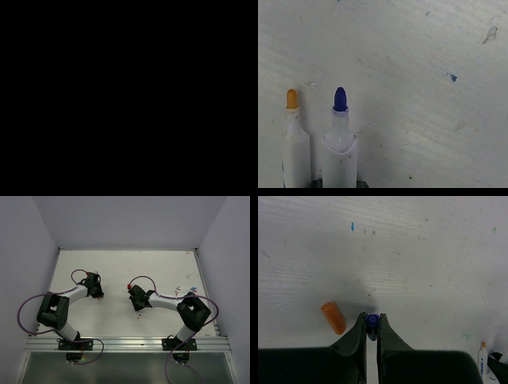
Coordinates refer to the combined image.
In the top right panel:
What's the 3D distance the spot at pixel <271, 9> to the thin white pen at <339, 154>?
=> around 6.1 centimetres
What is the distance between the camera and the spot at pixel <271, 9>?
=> around 12.3 centimetres
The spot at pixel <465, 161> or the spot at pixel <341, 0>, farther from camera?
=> the spot at pixel <465, 161>
